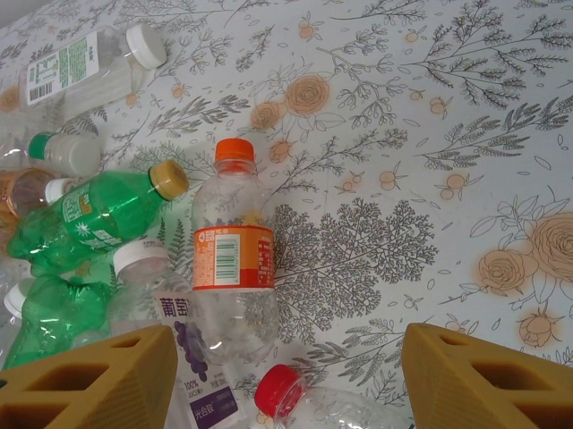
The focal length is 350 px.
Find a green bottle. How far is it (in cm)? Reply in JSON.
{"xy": [108, 212], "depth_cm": 27.4}
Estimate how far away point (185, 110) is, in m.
0.345
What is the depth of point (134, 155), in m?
0.351
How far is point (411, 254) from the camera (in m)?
0.249
